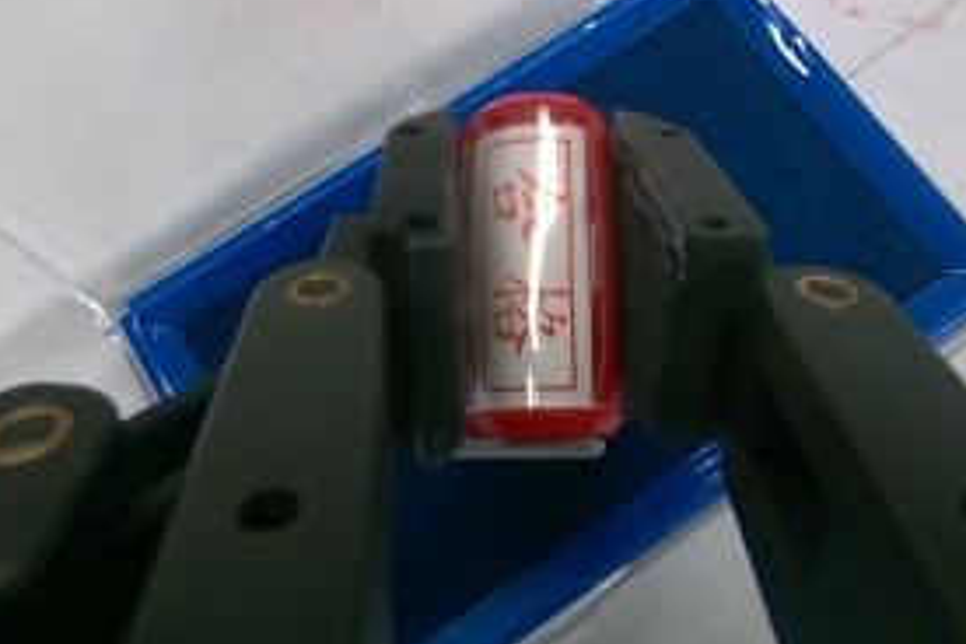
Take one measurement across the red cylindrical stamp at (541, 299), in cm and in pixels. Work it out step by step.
Actual size: about 4.8 cm
Opposite edges: (539, 95), (544, 442)
Apparent size = sqrt((544 - 539)^2 + (442 - 95)^2) = 347 px
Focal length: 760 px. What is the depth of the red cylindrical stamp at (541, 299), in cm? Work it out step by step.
Depth = focal length * actual size / apparent size = 760 * 4.8 / 347 = 10.5 cm
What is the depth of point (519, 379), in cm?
9.9
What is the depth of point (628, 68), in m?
0.142
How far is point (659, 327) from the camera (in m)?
0.088
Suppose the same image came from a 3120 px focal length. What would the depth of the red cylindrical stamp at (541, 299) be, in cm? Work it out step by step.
Depth = focal length * actual size / apparent size = 3120 * 4.8 / 347 = 43.2 cm
